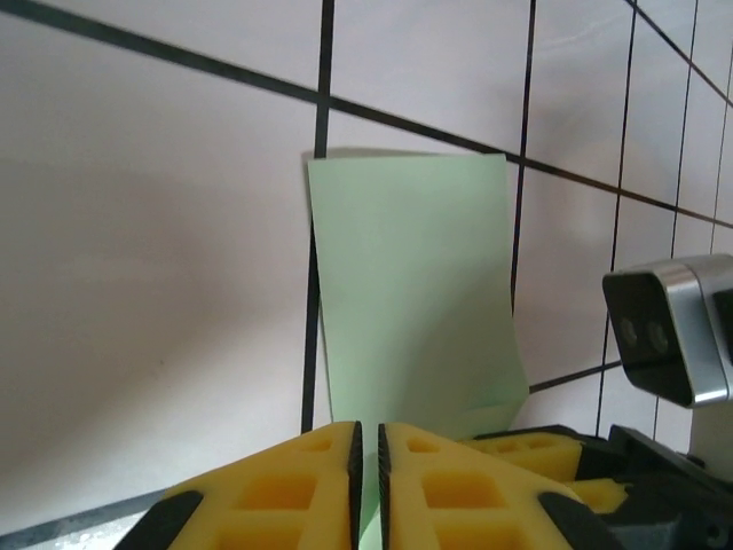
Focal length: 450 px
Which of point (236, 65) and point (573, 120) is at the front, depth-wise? point (236, 65)
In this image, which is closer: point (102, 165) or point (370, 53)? point (102, 165)
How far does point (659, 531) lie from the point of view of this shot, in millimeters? 105 millimetres
